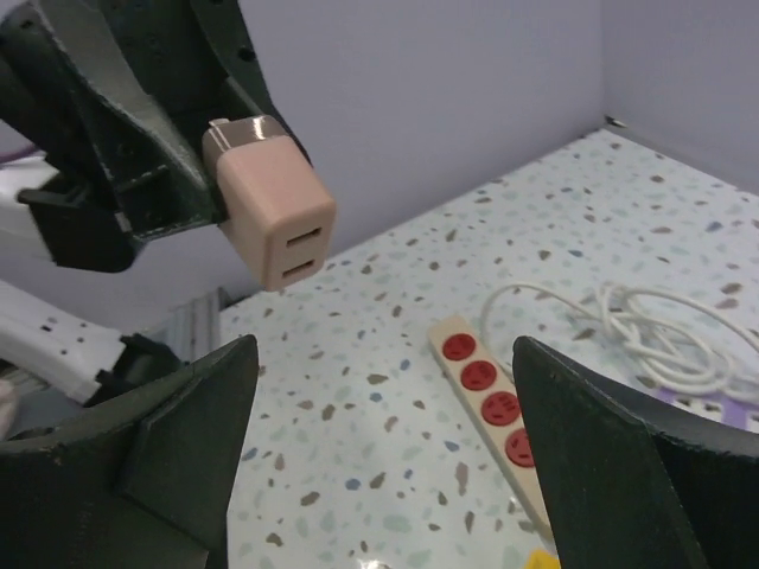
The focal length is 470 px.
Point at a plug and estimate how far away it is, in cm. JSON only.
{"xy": [280, 206], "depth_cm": 13.5}
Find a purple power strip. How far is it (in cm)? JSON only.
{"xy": [737, 414], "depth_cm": 35.7}
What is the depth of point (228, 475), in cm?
12.2
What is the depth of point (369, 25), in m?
0.628
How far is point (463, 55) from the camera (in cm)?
68.8
